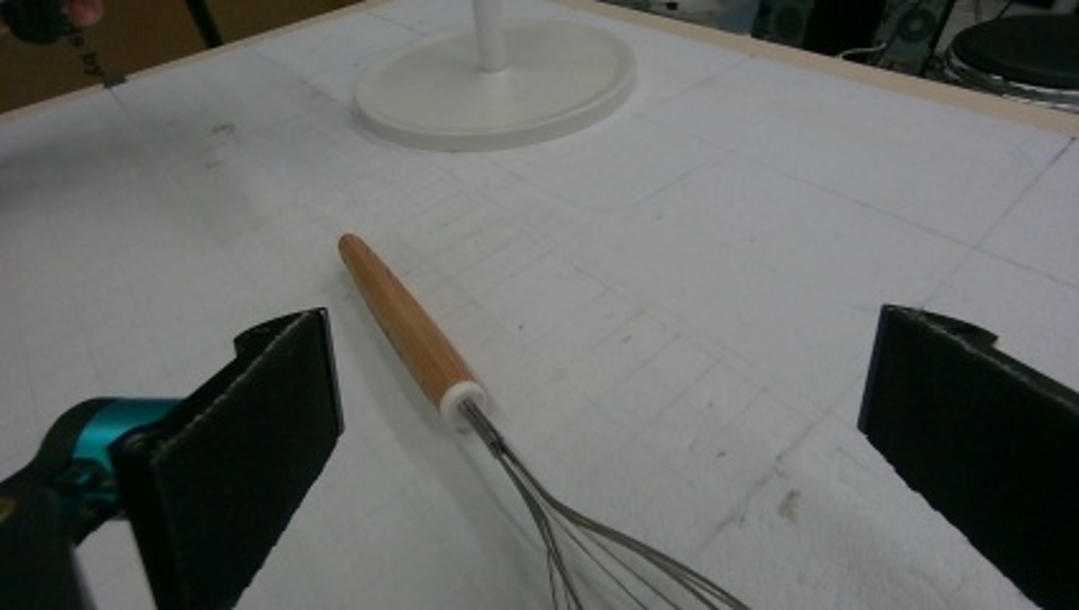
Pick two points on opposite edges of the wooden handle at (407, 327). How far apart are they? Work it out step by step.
True size: about 1.6 cm
Edge pixels: (390, 340), (425, 314)
Apparent size = sqrt((425 - 390)^2 + (340 - 314)^2) = 44 px
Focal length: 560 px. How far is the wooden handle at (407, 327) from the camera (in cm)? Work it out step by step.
Distance from the camera = focal length * true size / apparent size = 560 * 1.6 / 44 = 20.4 cm
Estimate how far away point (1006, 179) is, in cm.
27.7
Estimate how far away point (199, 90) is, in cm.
46.0
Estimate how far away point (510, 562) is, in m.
0.165
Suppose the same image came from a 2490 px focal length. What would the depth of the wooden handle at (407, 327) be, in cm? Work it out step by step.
Distance from the camera = focal length * true size / apparent size = 2490 * 1.6 / 44 = 90.5 cm
